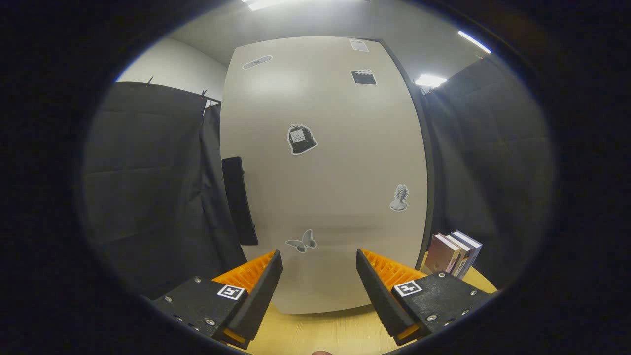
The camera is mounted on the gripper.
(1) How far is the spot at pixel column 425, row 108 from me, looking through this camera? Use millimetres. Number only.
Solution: 974
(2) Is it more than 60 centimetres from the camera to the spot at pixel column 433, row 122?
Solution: yes
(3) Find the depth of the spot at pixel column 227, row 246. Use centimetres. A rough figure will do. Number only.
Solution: 83
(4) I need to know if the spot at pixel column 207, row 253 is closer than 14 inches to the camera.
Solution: no
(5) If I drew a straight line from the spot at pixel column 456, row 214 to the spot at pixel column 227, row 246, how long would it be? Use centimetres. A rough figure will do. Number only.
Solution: 151
